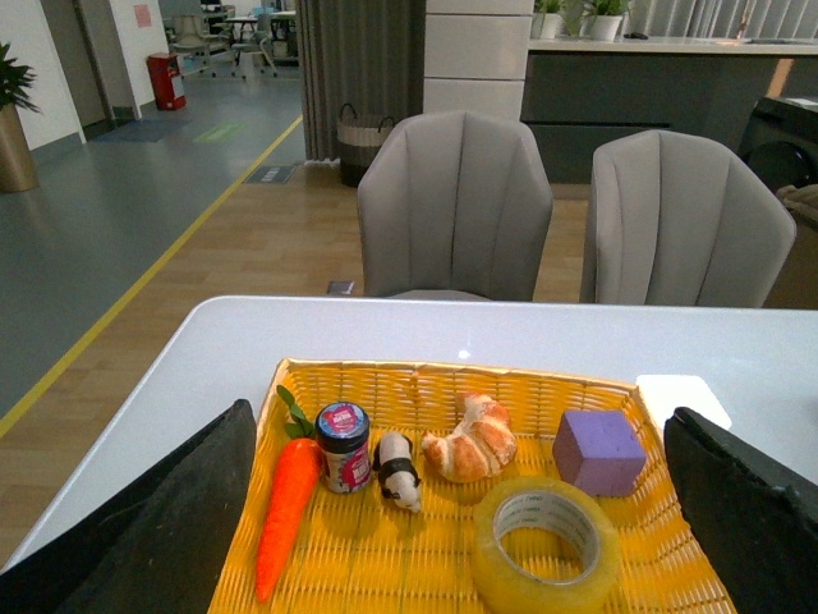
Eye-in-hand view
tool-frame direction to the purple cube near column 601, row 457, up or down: down
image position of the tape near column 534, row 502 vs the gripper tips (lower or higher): lower
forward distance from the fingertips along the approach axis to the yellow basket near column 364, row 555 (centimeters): 19.2
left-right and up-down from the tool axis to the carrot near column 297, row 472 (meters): 0.106 to the left / 0.278 down
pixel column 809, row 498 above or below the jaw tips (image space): below
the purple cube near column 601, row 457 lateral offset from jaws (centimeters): 16.2 to the right
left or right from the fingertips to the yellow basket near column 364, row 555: left
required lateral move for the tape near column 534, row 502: right
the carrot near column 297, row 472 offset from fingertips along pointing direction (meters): 0.243
